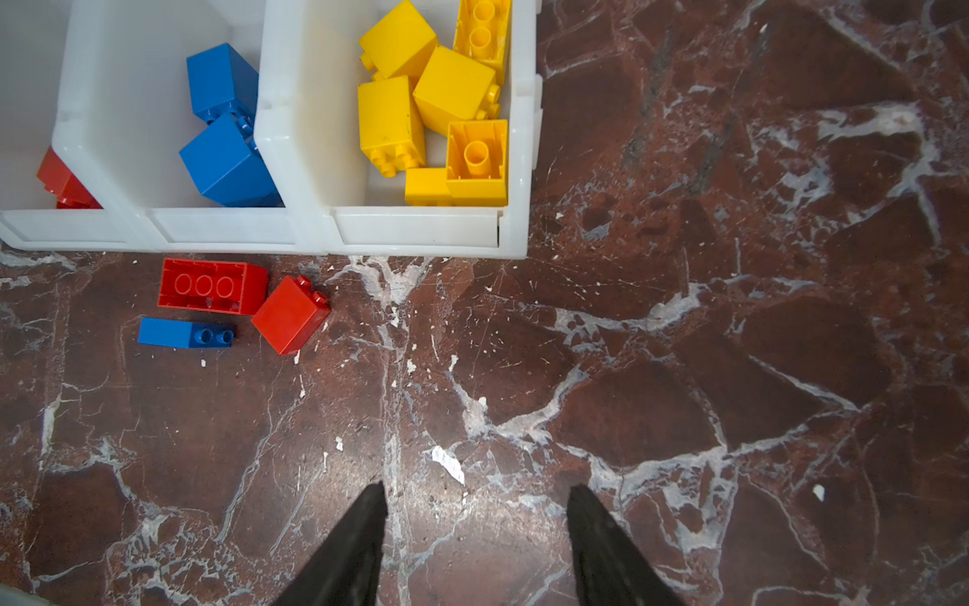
Scanning the gripper left-to-right across the camera view, does it line up with the red lego @ [294, 310] after or before crossing where it is now?
Answer:
Before
If the arm must stay on the far side of the red lego @ [294, 310] from the yellow brick @ [455, 93], which side of the red lego @ [294, 310] should it be on, left or right?
Answer:
Left
Would a robot be mistaken if it reported that the yellow brick @ [455, 93] appears right of the blue lego @ [169, 333] in the camera image?
Answer:
No
